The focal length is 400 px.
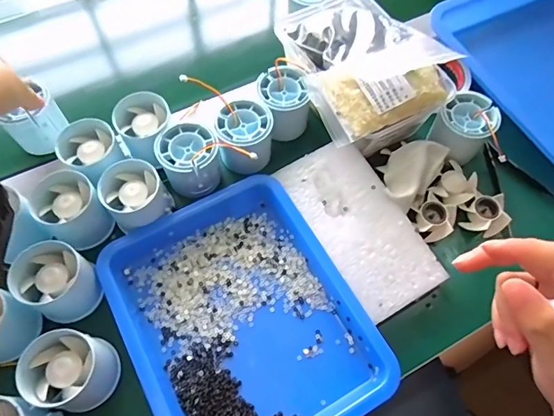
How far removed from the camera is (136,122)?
0.39 metres

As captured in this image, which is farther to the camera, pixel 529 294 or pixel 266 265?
pixel 266 265

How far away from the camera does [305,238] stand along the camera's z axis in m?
0.35

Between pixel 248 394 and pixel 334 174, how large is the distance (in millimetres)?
205

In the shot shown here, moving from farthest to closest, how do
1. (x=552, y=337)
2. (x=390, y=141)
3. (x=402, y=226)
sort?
1. (x=390, y=141)
2. (x=402, y=226)
3. (x=552, y=337)

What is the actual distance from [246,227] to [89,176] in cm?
14.3

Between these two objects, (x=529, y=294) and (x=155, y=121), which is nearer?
(x=529, y=294)

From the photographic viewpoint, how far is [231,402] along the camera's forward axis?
308 millimetres

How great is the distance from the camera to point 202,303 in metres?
0.34

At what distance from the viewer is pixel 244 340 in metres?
0.33

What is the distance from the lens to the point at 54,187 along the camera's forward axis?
0.35m

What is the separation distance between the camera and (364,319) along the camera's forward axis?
31.8cm

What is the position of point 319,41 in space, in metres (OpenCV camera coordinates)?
(0.040, -0.156, 0.388)

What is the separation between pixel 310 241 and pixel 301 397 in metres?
0.13

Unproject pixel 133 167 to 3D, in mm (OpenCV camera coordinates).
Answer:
(-126, -35, 360)

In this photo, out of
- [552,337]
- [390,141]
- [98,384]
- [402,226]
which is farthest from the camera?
[390,141]

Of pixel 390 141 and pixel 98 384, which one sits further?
pixel 390 141

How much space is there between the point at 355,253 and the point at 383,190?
6.6 centimetres

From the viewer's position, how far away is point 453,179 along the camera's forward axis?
39.0cm

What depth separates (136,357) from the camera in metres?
0.30

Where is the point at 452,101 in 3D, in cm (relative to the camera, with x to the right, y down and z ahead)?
(16.9, -10.2, 39.2)

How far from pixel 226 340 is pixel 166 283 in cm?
7.3

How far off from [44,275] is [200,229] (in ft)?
0.43
